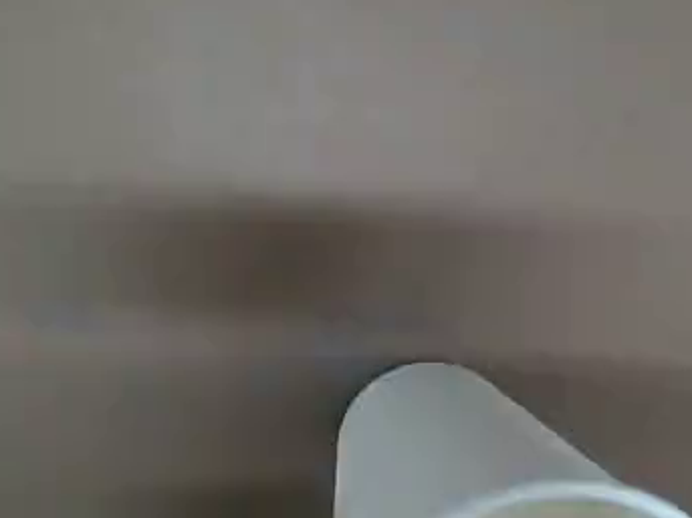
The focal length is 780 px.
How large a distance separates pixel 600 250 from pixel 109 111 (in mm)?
140

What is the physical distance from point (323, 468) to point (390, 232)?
71 millimetres

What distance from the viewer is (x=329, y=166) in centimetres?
21.7

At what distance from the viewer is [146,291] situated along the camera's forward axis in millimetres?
218

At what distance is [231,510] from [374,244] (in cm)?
8.9

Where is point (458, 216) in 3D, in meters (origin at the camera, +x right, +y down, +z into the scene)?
(0.032, -0.011, 0.220)

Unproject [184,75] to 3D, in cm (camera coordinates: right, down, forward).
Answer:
(-4.2, -4.8, 21.4)

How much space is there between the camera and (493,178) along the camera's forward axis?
219mm

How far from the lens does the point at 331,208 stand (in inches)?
8.60

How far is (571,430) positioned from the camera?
22.7 centimetres

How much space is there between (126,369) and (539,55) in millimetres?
144

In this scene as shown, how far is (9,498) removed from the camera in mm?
222

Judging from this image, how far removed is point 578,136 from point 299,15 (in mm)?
82

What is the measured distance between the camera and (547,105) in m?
0.218

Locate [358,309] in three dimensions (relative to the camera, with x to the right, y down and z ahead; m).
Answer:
(0.004, 0.015, 0.221)

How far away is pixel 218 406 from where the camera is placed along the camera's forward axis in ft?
0.729

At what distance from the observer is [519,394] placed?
0.225 metres

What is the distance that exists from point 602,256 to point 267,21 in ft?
0.370
